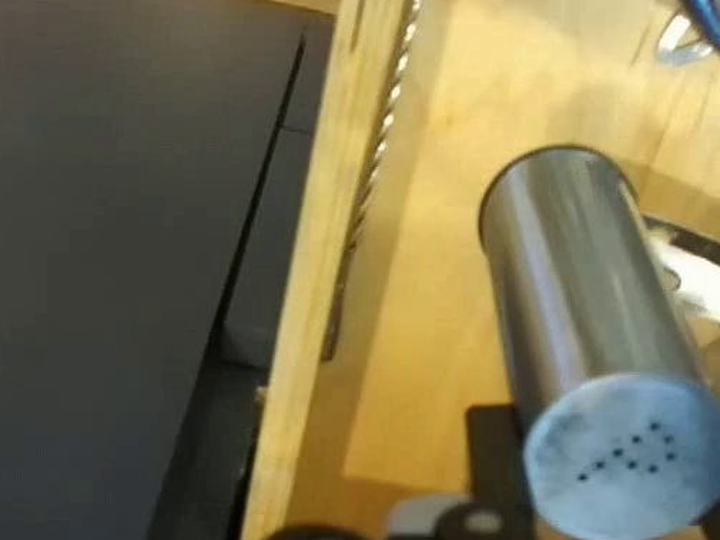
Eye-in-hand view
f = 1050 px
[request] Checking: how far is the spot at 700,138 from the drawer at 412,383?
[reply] around 138 mm
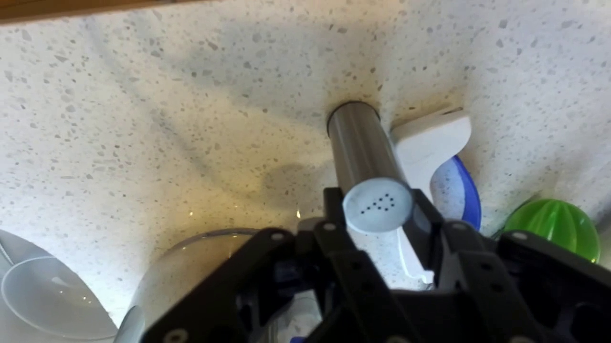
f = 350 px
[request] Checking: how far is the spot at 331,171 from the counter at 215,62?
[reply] around 102 mm
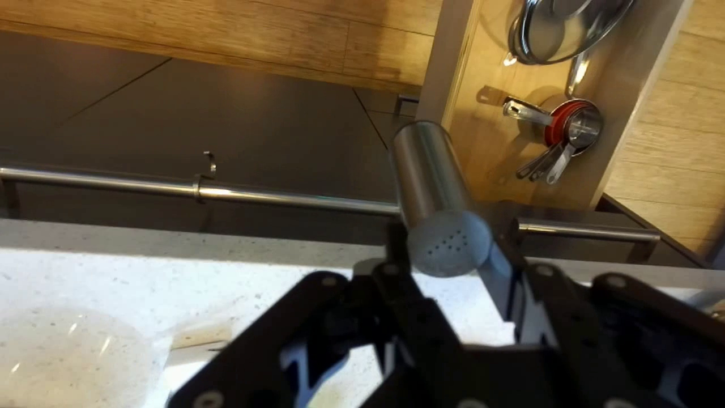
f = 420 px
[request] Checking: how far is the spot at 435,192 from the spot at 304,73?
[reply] around 1054 mm
